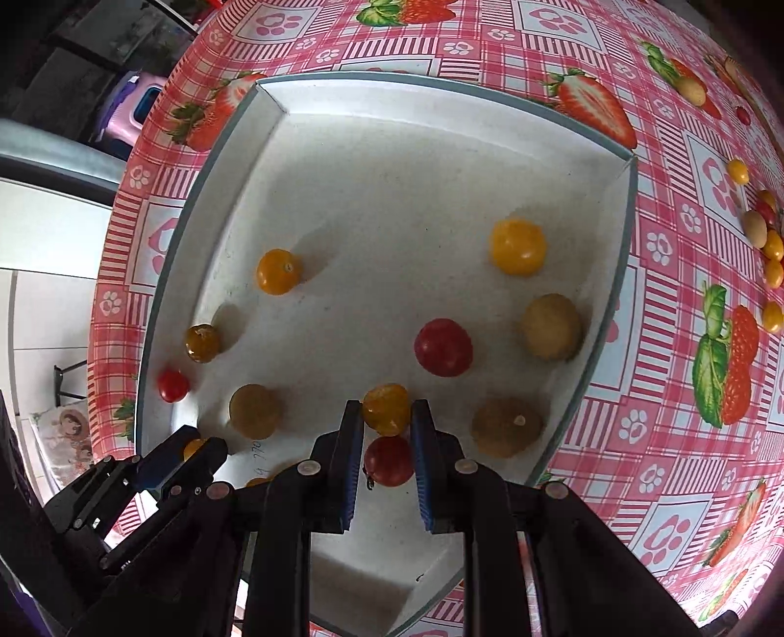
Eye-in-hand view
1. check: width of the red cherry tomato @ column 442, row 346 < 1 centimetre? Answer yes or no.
no
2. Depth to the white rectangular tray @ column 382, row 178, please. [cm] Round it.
From the viewpoint of this photo, the white rectangular tray @ column 382, row 178 is 14 centimetres away.
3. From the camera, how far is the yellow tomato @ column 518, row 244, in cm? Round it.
The z-distance from the camera to the yellow tomato @ column 518, row 244 is 10 centimetres.
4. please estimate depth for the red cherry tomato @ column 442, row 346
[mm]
The red cherry tomato @ column 442, row 346 is at a depth of 111 millimetres.
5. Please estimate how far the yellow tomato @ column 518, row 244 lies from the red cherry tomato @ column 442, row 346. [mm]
The direct distance between the yellow tomato @ column 518, row 244 and the red cherry tomato @ column 442, row 346 works out to 49 millimetres.
